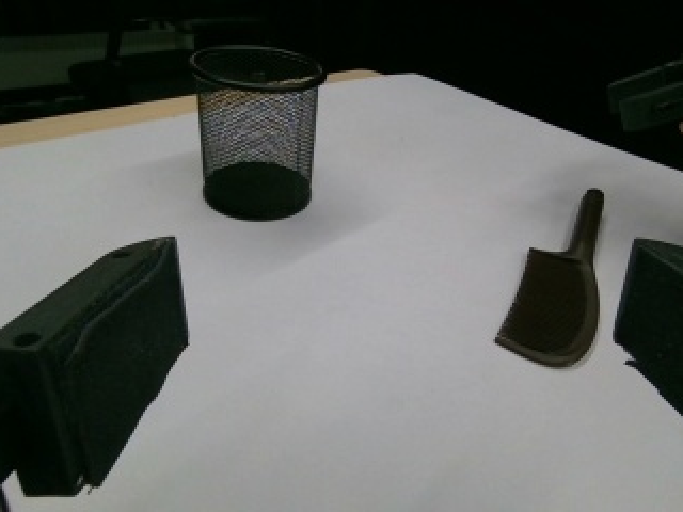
greater camera distance (pixel (351, 304), pixel (52, 37)) = Pixel (52, 37).
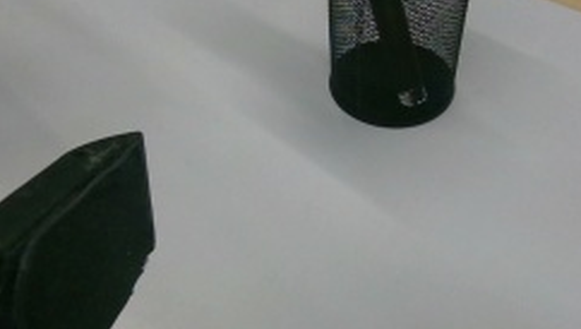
greater camera distance (pixel (166, 1), pixel (454, 306)) = Pixel (166, 1).
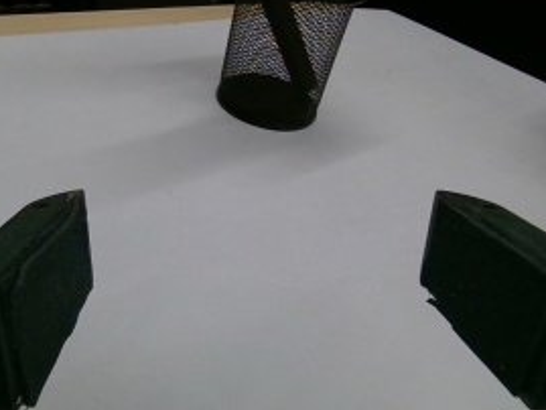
greater camera distance (pixel (141, 3), pixel (116, 311)) = Pixel (141, 3).
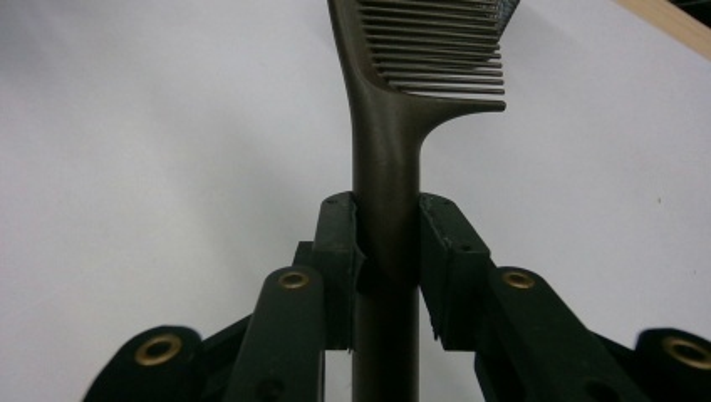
greater camera distance (pixel (567, 124), pixel (46, 258)) = Pixel (567, 124).
